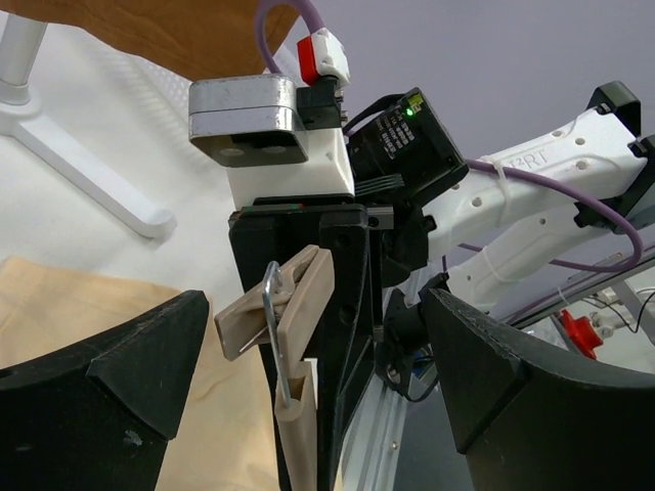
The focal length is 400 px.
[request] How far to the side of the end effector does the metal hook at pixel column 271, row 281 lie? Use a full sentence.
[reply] Measured left/right from the fingertips, the metal hook at pixel column 271, row 281 sits 1.4 cm left.
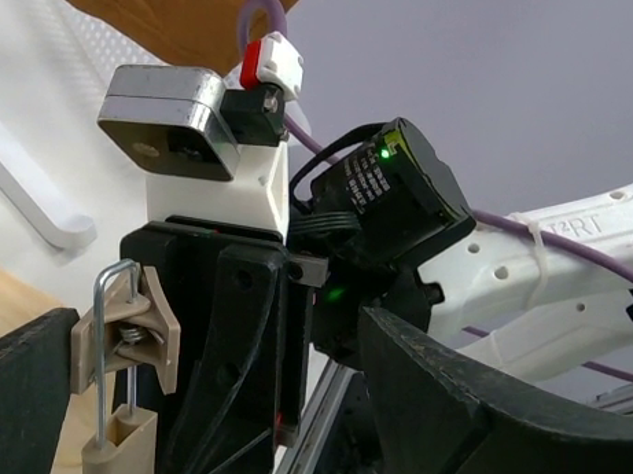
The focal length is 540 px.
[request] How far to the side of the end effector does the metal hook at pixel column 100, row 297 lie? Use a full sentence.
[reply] Measured left/right from the fingertips, the metal hook at pixel column 100, row 297 sits 3.2 cm left.
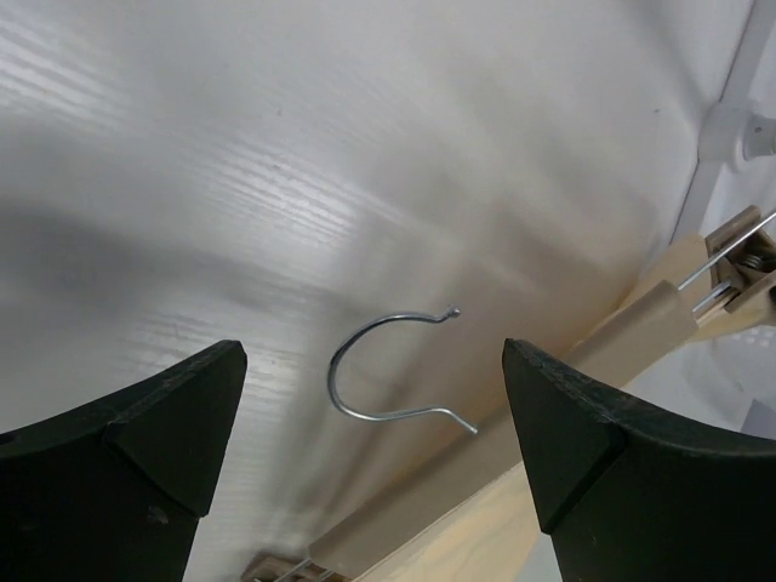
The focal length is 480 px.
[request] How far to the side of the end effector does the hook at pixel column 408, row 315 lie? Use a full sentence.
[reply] Measured left/right from the fingertips, the hook at pixel column 408, row 315 sits 1.4 cm right.
